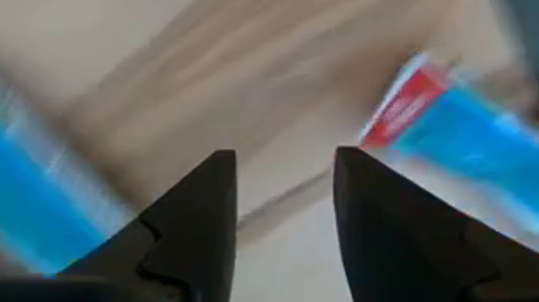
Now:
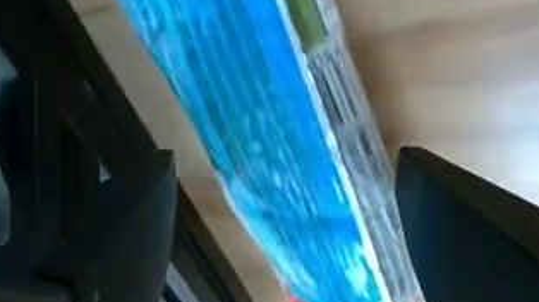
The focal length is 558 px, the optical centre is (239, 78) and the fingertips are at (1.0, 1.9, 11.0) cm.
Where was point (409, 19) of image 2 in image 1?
[69, 95]
